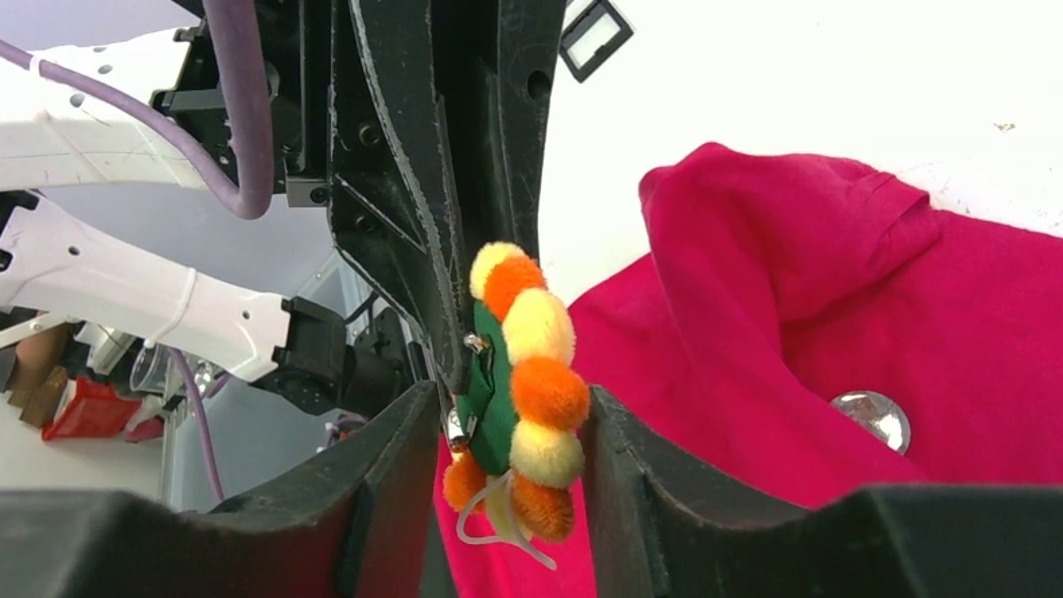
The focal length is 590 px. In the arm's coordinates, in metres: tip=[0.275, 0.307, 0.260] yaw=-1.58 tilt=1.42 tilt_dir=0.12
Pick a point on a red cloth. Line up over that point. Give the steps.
Red cloth: pixel (814, 288)
Where the gripper would land: (507, 393)
Gap right in the picture: about 0.045 m
Gap up in the picture: about 0.110 m
Picture right, in the arm's axes = (cos(yaw), sin(yaw)) = (cos(-1.58), sin(-1.58)) = (-0.009, -1.000)
Picture up, in the arm's axes = (-sin(yaw), cos(yaw)) = (1.000, -0.009)
Move = gap right * picture right + gap up * picture up = 0.045 * (-0.009, -1.000) + 0.110 * (1.000, -0.009) = (0.110, -0.046) m
New position = tip + move = (0.275, 0.307) + (0.110, -0.046) = (0.385, 0.261) m
Length of the move = sqrt(0.110^2 + (-0.046)^2) = 0.119 m
Lined up before the move (within 0.02 m)? 0.119 >= 0.02, so no
